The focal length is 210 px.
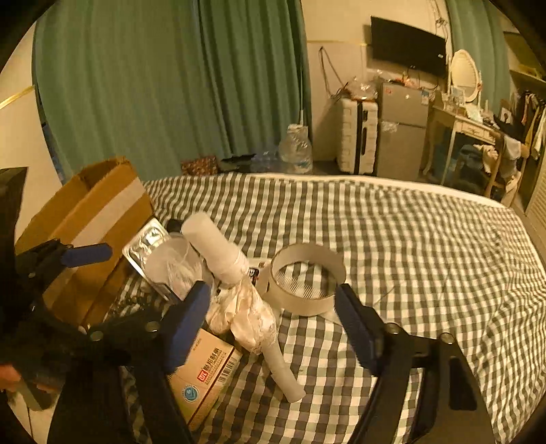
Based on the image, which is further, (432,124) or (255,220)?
(432,124)

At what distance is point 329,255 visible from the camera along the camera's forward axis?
0.23 m

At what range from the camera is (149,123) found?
39.41 inches

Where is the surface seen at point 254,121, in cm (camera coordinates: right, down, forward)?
(-17.0, -102.5, 180.8)

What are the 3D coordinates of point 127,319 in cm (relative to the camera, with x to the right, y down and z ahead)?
(-6.1, 3.8, 6.7)

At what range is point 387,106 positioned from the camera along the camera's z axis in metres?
1.11

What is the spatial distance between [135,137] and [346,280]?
48.90 inches

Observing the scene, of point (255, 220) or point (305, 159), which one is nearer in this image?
point (255, 220)

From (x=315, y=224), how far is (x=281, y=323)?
0.508ft

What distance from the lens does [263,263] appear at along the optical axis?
264mm

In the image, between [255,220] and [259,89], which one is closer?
[255,220]

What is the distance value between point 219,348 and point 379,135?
5.216ft

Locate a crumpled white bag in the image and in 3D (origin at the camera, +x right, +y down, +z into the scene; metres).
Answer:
(246,314), at (-0.021, 0.068, 0.158)

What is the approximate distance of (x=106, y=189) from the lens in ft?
0.71

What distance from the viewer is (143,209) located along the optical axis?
0.966 ft

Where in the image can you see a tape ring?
(304, 283)

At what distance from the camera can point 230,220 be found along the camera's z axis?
1.098 feet

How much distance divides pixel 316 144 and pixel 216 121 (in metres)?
0.98

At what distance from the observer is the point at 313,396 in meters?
0.14
